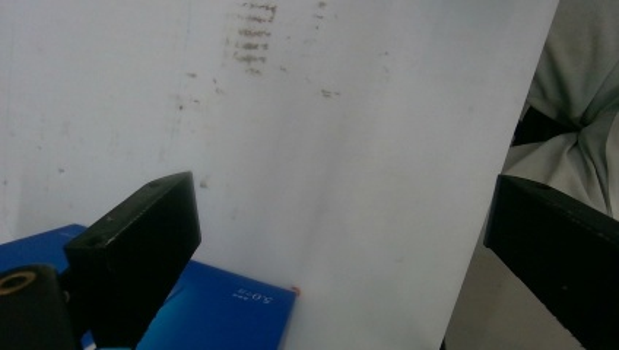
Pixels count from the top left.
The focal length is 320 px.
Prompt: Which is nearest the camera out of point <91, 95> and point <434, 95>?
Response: point <434, 95>

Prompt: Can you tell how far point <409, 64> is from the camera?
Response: ~26.5 cm

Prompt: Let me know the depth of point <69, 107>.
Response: ~31.0 cm

